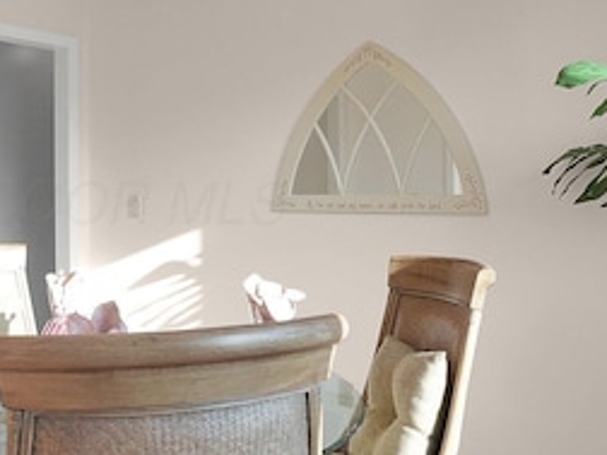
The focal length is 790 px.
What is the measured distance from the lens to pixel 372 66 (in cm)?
351

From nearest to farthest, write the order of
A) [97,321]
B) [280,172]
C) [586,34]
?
[97,321]
[586,34]
[280,172]

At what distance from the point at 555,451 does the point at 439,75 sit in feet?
4.88

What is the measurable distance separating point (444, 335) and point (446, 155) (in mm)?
1344

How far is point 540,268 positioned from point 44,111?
3615mm

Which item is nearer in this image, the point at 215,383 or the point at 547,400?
the point at 215,383

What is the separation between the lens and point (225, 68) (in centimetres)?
391

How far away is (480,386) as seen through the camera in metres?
3.33

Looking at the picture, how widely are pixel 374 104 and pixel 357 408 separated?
169cm

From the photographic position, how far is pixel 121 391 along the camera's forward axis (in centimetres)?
97

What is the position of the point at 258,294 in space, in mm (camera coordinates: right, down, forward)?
(-121, 171, 2039)

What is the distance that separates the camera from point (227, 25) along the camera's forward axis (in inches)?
153

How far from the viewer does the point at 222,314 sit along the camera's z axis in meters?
3.99

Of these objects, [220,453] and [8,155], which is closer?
[220,453]

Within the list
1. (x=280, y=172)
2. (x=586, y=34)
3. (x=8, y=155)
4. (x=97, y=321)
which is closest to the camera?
(x=97, y=321)

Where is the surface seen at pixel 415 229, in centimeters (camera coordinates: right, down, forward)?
(43, 1, 343)

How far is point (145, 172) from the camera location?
4.19m

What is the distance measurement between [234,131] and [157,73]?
0.60 meters

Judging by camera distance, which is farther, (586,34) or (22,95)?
(22,95)

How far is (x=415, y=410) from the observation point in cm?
200

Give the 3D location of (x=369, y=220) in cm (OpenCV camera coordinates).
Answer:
(26, -3, 354)

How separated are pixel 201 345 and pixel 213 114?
3.05 m

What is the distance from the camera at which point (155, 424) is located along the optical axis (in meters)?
1.02
